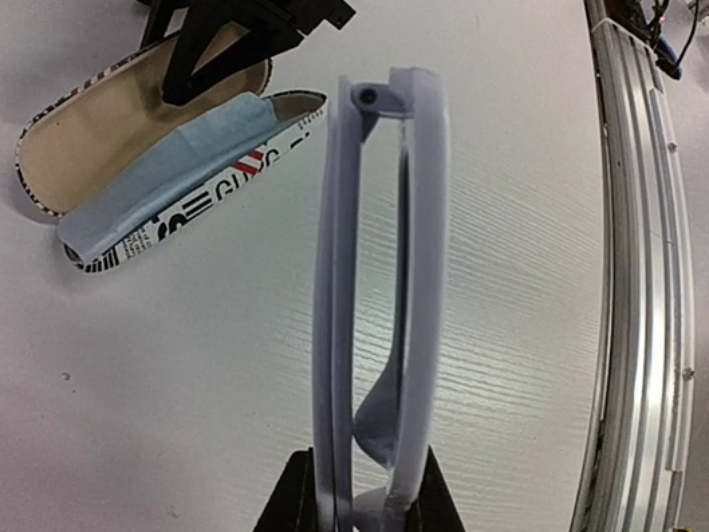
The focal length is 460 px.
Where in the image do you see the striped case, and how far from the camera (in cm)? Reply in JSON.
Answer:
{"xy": [145, 177], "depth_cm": 21.2}

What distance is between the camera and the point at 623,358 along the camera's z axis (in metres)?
0.312

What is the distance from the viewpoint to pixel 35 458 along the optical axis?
0.181m

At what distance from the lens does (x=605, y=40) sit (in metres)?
0.432

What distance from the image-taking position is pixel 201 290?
234 mm

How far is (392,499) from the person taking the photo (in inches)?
2.86

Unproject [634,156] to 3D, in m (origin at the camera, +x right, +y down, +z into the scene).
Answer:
(0.272, -0.102, 0.377)

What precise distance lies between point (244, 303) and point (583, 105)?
1.182 ft

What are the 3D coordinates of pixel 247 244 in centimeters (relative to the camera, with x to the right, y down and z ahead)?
(-5.9, -1.2, 24.8)

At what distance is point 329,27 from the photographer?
30.8cm

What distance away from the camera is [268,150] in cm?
23.8

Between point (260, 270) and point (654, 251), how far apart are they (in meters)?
0.333

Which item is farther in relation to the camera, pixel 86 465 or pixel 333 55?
pixel 333 55

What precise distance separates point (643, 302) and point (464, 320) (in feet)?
0.579

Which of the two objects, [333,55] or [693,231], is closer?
[333,55]

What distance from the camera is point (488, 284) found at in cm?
29.2

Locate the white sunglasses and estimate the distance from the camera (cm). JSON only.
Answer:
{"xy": [422, 257], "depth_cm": 6.8}

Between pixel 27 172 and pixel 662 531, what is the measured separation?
502mm

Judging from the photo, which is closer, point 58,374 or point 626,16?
point 58,374
